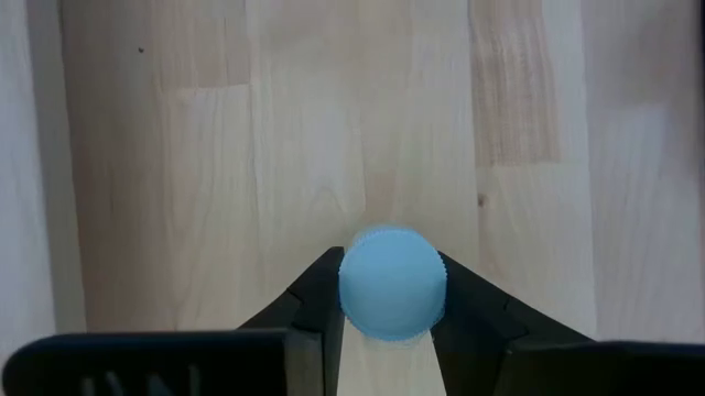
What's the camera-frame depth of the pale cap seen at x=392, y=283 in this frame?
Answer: 82 mm
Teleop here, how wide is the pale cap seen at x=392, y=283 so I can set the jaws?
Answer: 25 mm
